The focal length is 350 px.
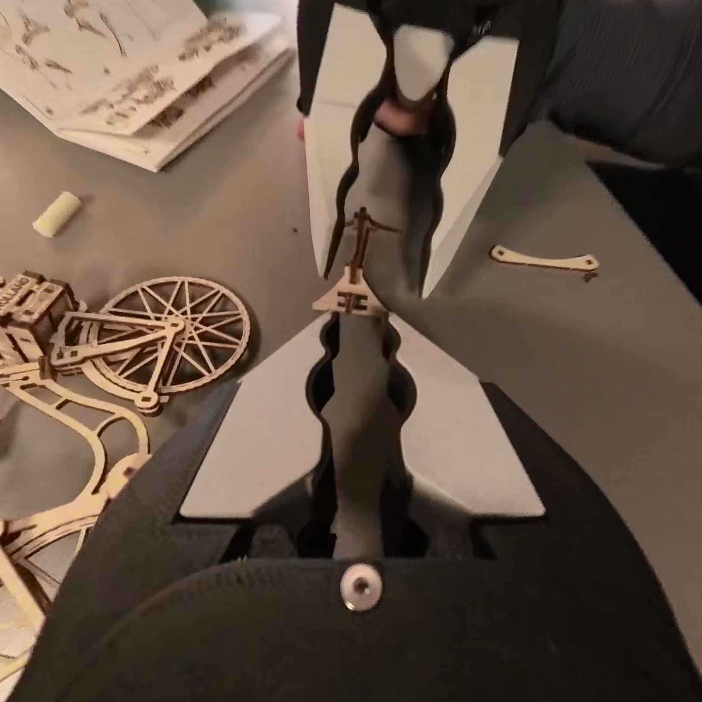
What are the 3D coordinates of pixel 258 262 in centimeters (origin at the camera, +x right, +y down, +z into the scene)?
(-5.0, -4.9, 19.5)

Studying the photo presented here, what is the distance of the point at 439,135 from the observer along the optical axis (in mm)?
219

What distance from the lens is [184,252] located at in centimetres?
20.0

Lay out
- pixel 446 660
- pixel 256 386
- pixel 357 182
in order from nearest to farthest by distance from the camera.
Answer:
1. pixel 446 660
2. pixel 256 386
3. pixel 357 182

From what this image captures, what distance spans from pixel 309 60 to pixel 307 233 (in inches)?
3.15

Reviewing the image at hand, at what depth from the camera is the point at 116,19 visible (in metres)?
0.256

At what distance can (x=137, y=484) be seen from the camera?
0.070m

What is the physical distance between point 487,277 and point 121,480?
0.185 meters

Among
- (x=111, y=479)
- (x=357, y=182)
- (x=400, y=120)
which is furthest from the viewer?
(x=357, y=182)

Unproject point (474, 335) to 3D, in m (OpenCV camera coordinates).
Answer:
(0.063, -0.008, 0.172)

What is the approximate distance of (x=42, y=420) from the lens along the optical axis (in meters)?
0.162

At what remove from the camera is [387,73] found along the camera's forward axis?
5.52 inches

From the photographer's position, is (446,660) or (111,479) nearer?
(446,660)

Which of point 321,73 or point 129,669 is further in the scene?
point 321,73

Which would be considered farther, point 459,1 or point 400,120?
point 400,120

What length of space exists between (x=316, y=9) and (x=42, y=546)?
0.213 metres

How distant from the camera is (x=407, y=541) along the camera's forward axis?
0.136 m

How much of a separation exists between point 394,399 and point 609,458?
0.350ft

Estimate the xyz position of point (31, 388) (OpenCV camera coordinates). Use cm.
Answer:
(-13.8, 1.6, 15.7)

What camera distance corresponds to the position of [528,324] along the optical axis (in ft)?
0.570

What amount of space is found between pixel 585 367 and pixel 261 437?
0.519ft

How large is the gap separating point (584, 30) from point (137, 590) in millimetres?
301

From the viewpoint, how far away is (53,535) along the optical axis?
0.380 ft
